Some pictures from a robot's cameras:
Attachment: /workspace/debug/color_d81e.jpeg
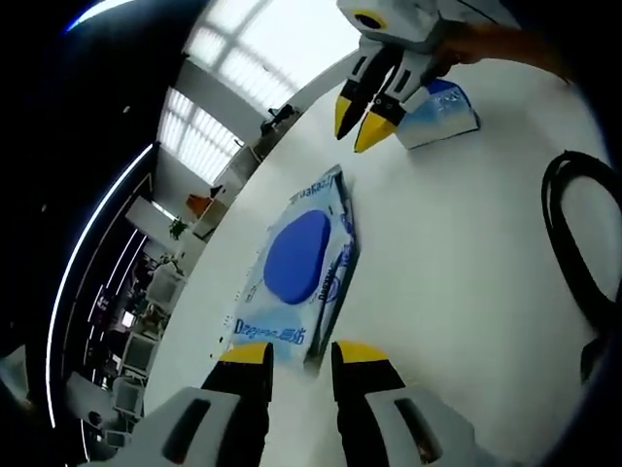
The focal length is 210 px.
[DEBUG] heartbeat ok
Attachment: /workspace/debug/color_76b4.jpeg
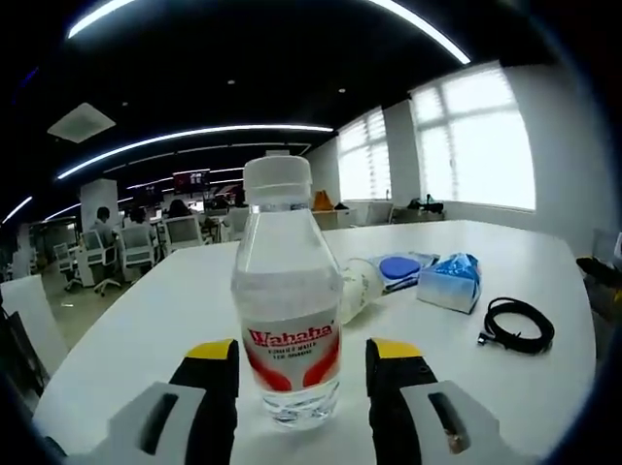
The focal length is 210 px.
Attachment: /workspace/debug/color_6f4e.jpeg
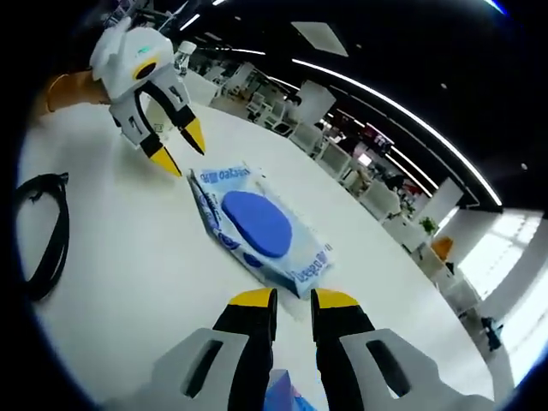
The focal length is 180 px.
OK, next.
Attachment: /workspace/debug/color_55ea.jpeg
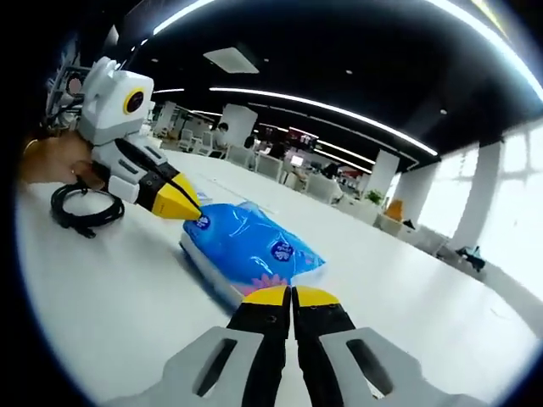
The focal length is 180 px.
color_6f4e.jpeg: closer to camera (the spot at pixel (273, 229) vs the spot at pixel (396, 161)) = the spot at pixel (273, 229)
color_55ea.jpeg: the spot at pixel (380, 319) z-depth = 7 in
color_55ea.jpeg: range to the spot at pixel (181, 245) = 7 in
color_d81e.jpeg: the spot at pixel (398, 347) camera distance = 4 in
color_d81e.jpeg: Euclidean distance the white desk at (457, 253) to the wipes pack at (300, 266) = 6 in
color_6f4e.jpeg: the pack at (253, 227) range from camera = 9 in
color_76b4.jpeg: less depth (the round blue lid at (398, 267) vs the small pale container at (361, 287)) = the small pale container
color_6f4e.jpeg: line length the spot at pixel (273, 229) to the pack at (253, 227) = 1 in
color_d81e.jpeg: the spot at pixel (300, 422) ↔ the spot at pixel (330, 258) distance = 6 in
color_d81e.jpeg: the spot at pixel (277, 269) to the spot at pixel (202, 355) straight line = 9 in
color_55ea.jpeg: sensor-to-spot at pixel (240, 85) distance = 156 in
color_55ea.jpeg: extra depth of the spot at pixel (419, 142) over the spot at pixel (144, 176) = 129 in
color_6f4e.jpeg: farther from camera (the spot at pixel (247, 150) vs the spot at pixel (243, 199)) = the spot at pixel (247, 150)
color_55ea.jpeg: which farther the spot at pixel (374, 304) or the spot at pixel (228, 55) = the spot at pixel (228, 55)
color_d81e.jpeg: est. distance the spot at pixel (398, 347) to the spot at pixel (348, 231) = 4 in
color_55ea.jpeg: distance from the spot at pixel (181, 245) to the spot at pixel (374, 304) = 10 in
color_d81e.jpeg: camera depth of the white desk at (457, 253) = 4 in
